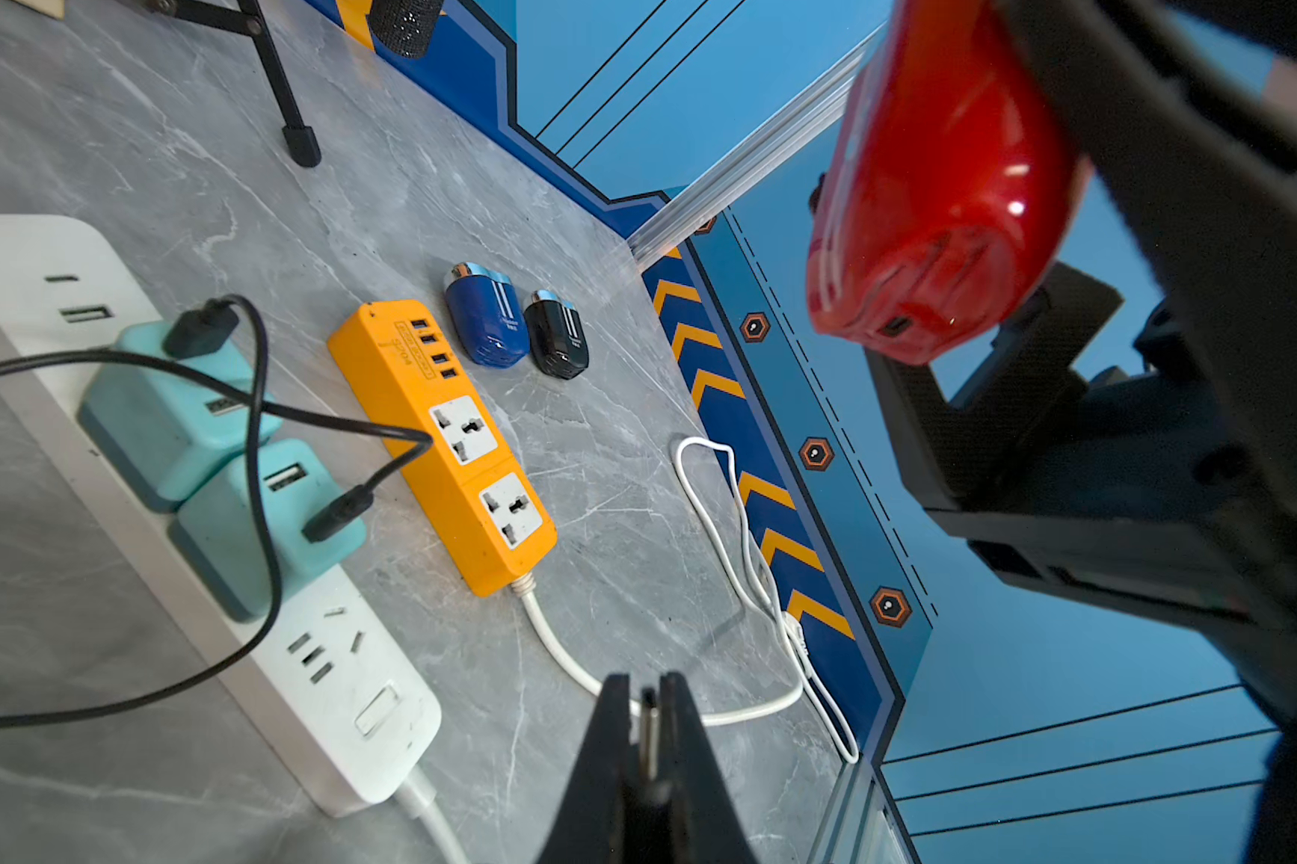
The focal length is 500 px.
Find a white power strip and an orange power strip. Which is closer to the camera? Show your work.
White power strip: at (335, 674), depth: about 18.4 cm
Orange power strip: at (448, 440), depth: about 26.8 cm
Comparison: 18.4 < 26.8
Answer: white power strip
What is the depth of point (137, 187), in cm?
22.8
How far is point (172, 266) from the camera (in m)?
0.22
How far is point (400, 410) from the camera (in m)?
0.26
